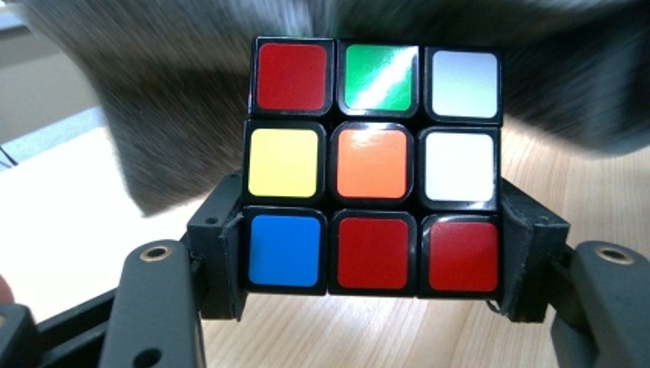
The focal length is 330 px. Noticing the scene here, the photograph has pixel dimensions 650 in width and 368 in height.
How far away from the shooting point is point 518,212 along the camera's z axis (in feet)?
0.248

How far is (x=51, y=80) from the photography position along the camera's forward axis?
4.188 feet

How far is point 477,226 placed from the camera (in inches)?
3.12

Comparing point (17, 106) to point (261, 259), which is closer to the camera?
point (261, 259)

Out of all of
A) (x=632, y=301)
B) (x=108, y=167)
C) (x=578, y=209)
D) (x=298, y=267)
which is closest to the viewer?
(x=632, y=301)

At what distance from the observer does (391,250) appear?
7.9 cm

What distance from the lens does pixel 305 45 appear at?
3.25 inches

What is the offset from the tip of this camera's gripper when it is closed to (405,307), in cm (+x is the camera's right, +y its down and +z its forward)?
(3.7, 7.0, 8.1)

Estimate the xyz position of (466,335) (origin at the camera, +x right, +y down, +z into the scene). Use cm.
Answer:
(7.6, 8.0, 17.6)

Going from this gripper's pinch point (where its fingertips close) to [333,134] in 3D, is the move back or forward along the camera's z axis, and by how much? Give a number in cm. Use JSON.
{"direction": "back", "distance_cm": 2.9}

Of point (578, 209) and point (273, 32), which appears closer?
point (273, 32)

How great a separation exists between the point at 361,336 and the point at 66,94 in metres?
1.627

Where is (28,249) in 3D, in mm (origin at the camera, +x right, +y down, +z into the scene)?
(-238, 52, 265)

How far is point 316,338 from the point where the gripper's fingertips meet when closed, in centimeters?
11.1

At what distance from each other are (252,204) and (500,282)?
0.063 metres

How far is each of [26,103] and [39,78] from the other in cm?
10.2

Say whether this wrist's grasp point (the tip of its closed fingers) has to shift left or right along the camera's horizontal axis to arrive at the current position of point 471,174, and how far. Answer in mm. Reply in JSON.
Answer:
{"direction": "right", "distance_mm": 26}

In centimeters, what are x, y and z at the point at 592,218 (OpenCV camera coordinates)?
(18.8, 2.4, 23.1)

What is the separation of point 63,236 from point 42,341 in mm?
271

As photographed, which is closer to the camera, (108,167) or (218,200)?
(218,200)

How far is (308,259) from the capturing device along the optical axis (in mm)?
80

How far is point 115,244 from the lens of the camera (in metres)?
0.258

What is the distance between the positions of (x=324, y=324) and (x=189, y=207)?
16.1cm

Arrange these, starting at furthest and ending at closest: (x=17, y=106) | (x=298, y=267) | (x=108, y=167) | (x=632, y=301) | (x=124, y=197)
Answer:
(x=17, y=106) → (x=108, y=167) → (x=124, y=197) → (x=298, y=267) → (x=632, y=301)

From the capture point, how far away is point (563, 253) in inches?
2.84

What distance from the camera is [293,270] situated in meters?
0.080

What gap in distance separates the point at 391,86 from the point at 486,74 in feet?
0.078
